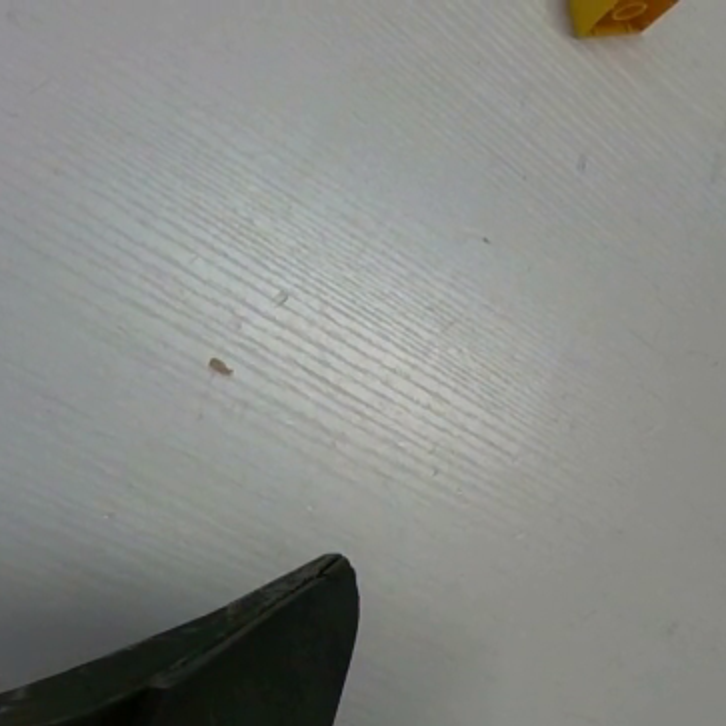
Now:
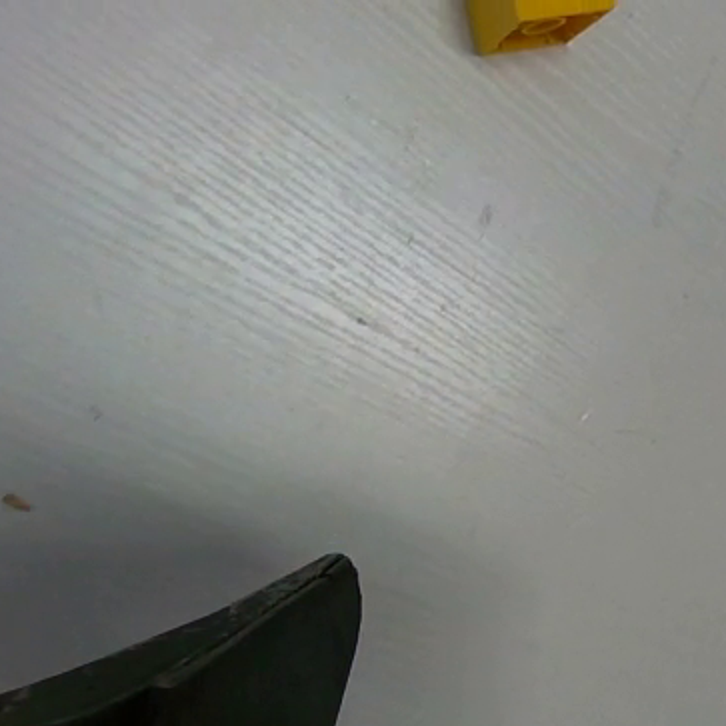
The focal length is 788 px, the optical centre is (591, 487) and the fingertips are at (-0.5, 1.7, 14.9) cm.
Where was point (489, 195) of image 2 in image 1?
[582, 146]
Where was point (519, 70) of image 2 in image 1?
[607, 51]
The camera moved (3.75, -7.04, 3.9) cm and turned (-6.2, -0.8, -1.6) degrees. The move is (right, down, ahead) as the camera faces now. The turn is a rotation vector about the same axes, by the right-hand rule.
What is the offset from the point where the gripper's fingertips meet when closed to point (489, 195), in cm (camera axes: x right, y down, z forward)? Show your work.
In image 1: (582, 146)
Lens distortion: small
With the camera's turn undone = (582, 146) rotated by (6.2, 0.8, 1.6) degrees = (604, 39)
Disparity in y = 39 - 195 = -156 px
Pixels from centre = 39 - 487 = -448 px
Depth = (focal length * move down - pixels from centre * move ahead) / disparity = (788 * (-7.04) - (-448) * 3.9) / (-156) = (-5547.52 - (-1747.2)) / (-156) = -3800.32 / (-156) = 24.4 cm
Right of the camera = (x - centre x) * depth / focal length = (489 - 591) * 24.4 / 788 = -3.2 cm
Down from the camera = (y - centre y) * depth / focal length = (195 - 487) * 24.4 / 788 = -9.0 cm
Offset = (right, down, depth) - fingertips = (-3.2, -9.0, 24.4) - (-0.5, 1.7, 14.9) = (-2.7, -10.7, 9.5) cm
Between the fingers? no
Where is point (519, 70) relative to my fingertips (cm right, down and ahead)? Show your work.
In image 1: (607, 51)
Lens distortion: small
With the camera's turn undone = (607, 51) rotated by (6.2, 0.8, 1.6) degrees = (634, -67)
Disparity in y = -67 - 70 = -137 px
Pixels from centre = -67 - 487 = -554 px
Depth = (focal length * move down - pixels from centre * move ahead) / disparity = (788 * (-7.04) - (-554) * 3.9) / (-137) = (-5547.52 - (-2160.6)) / (-137) = -3386.92 / (-137) = 24.7 cm
Right of the camera = (x - centre x) * depth / focal length = (519 - 591) * 24.7 / 788 = -2.3 cm
Down from the camera = (y - centre y) * depth / focal length = (70 - 487) * 24.7 / 788 = -13.1 cm
Offset = (right, down, depth) - fingertips = (-2.3, -13.1, 24.7) - (-0.5, 1.7, 14.9) = (-1.8, -14.8, 9.8) cm
Between the fingers? no
